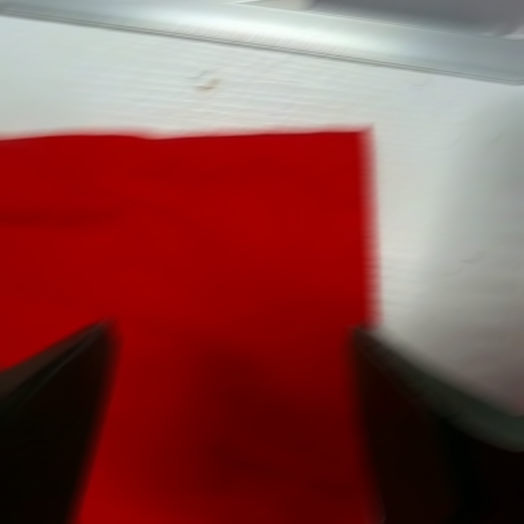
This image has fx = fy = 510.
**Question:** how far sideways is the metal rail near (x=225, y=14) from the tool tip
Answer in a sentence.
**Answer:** Relative to the jaws, the side-to-side position of the metal rail near (x=225, y=14) is 0.3 inches to the left.

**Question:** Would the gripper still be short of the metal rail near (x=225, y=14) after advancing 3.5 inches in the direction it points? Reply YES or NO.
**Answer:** YES

